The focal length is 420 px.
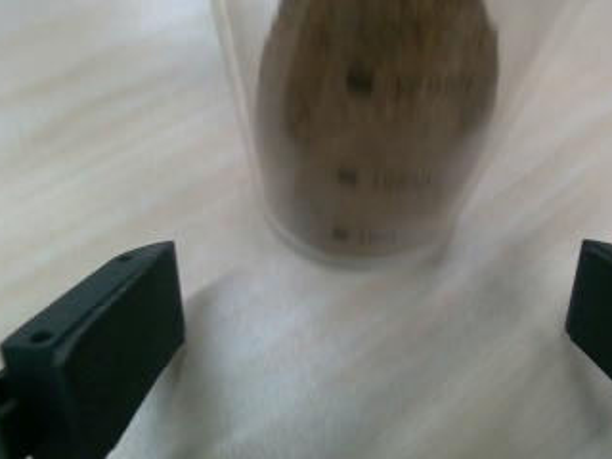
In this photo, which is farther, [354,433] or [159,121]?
[159,121]

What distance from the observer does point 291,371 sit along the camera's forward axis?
131mm

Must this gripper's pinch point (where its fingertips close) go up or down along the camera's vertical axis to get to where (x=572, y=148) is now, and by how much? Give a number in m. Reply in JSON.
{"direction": "up", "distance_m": 0.043}

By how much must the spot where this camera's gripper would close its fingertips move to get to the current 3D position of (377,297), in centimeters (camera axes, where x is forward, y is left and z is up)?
(2.9, -0.8, -1.6)

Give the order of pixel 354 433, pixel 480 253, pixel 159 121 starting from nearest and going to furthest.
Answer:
pixel 354 433 → pixel 480 253 → pixel 159 121

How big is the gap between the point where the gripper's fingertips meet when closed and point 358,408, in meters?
0.047

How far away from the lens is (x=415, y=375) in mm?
127

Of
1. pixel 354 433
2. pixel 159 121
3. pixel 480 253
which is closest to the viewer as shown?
pixel 354 433

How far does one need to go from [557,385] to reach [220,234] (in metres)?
0.123

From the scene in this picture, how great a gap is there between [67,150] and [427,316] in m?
0.159

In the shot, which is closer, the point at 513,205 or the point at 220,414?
the point at 220,414

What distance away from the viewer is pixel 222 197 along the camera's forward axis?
16.5cm

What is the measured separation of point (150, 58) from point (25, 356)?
0.611ft

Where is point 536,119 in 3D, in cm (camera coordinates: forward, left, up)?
(17.9, -10.4, 4.9)

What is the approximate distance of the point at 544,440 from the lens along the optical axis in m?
0.115

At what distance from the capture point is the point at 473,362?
5.04 inches

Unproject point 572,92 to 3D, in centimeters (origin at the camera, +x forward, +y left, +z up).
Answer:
(18.6, -12.5, 6.4)

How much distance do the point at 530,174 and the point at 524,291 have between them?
2.11 inches

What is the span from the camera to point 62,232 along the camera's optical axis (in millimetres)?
159

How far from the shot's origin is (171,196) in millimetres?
167

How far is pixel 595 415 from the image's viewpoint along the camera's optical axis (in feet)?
0.385

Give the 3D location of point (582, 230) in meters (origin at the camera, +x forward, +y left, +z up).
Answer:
(0.150, -0.105, 0.000)

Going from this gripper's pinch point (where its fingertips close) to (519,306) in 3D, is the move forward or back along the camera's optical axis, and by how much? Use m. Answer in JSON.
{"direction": "forward", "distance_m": 0.024}

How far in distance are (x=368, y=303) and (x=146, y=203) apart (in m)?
0.093

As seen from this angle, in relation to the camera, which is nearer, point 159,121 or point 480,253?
point 480,253

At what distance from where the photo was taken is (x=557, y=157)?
168 millimetres

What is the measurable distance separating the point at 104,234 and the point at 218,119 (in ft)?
0.224
